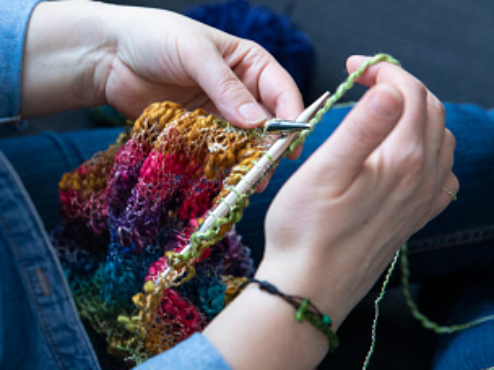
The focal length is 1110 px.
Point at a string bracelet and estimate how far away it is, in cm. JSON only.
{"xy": [301, 310], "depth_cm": 60.4}
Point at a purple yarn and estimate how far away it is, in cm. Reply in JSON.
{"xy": [264, 34], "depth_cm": 93.0}
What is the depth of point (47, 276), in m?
0.609
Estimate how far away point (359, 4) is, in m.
0.997
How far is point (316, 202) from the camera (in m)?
0.605
